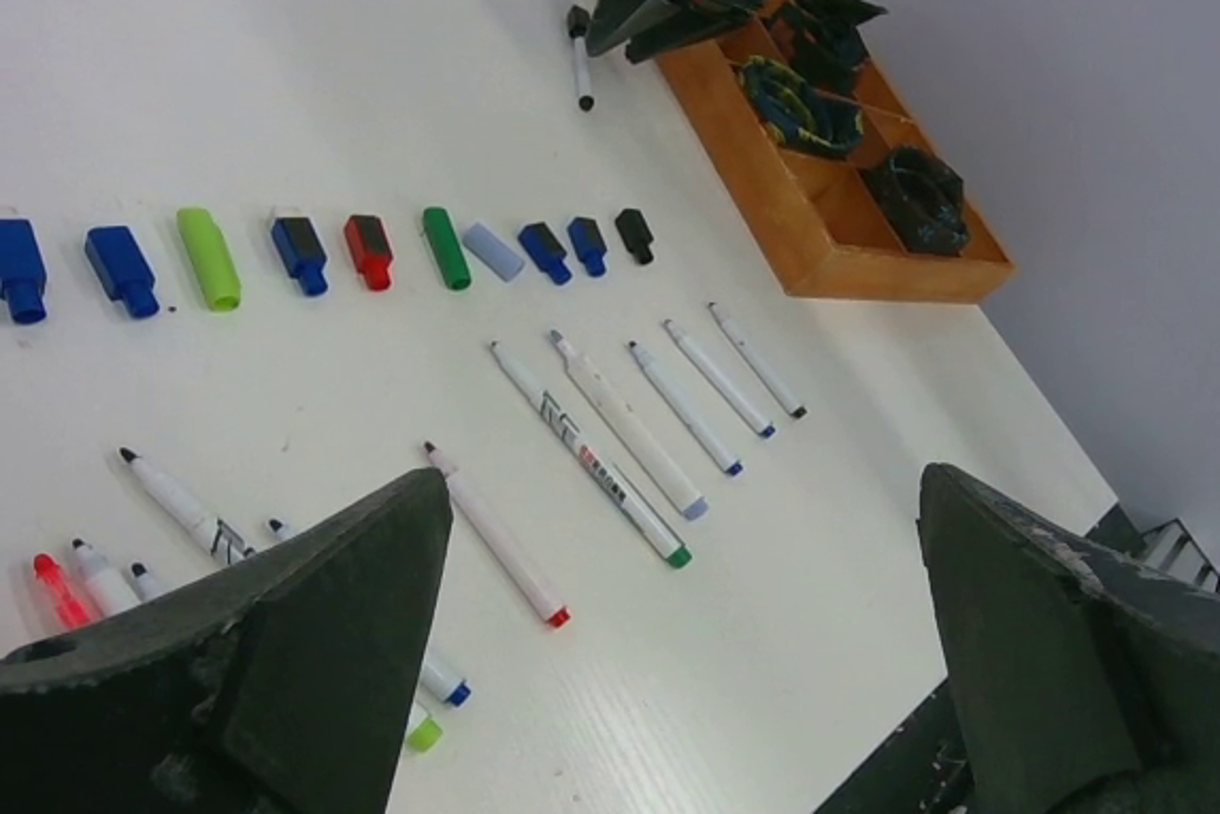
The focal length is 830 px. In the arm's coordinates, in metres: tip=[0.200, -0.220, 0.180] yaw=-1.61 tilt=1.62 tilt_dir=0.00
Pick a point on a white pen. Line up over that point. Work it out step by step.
White pen: at (750, 412)
Spot straight below the gripper: (367, 761)
Error right in the image ≈ 0.153 m
Error up in the image ≈ 0.208 m
Image right, in the arm's axes = (cos(yaw), sin(yaw)) = (cos(-1.61), sin(-1.61)) = (-0.039, -0.999)
Image up, in the arm's axes = (-sin(yaw), cos(yaw)) = (0.999, -0.039)
Move = error right * image right + error up * image up = 0.153 * (-0.039, -0.999) + 0.208 * (0.999, -0.039) = (0.202, -0.161) m
Target = tip + move = (0.200, -0.220) + (0.202, -0.161) = (0.402, -0.381) m
Distance to move = sqrt(0.202^2 + (-0.161)^2) = 0.258 m
Lined up already (within 0.02 m)? 0.258 >= 0.02, so no
